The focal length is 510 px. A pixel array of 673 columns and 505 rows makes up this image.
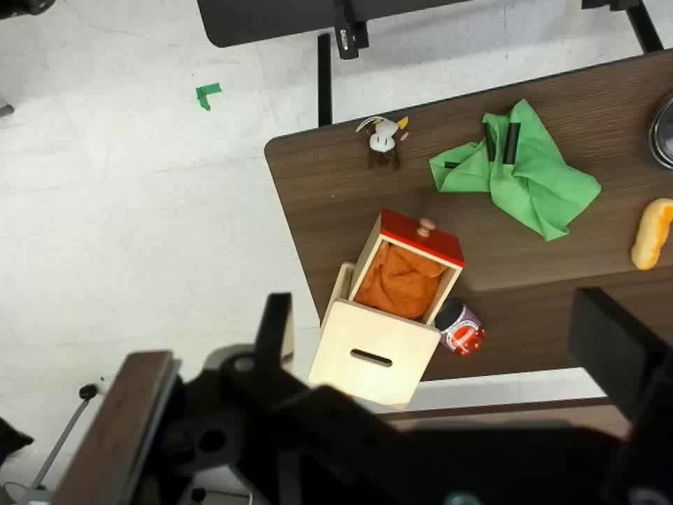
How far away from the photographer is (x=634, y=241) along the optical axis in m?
0.680

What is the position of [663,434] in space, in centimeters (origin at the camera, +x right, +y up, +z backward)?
(5.2, -2.9, -8.0)

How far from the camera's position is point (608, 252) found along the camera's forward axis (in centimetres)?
69.1

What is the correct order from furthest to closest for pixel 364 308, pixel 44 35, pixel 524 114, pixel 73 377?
1. pixel 73 377
2. pixel 44 35
3. pixel 364 308
4. pixel 524 114

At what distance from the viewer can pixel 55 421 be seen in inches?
88.73

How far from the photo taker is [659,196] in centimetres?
64.4

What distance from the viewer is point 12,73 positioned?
1490mm

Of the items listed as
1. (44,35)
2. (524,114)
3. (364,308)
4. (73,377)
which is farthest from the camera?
(73,377)

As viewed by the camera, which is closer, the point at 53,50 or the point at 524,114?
the point at 524,114

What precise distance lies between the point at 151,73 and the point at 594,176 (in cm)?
120.6

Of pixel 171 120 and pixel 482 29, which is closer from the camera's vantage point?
pixel 482 29

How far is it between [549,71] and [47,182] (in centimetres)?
150.7

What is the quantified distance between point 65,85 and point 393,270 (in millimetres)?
1258

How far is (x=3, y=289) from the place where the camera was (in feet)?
6.266

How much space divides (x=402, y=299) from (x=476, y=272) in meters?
0.127

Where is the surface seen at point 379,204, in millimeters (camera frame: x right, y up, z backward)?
(61, 67, -719)

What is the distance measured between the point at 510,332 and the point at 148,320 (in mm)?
1456

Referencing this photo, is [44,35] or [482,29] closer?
[482,29]

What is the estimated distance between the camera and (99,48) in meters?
1.410

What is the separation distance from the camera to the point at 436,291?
69.7 centimetres

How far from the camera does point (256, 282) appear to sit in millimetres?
1718

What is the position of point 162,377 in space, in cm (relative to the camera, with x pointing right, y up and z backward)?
(-3.5, -2.5, -10.4)

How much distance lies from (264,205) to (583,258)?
1.045m
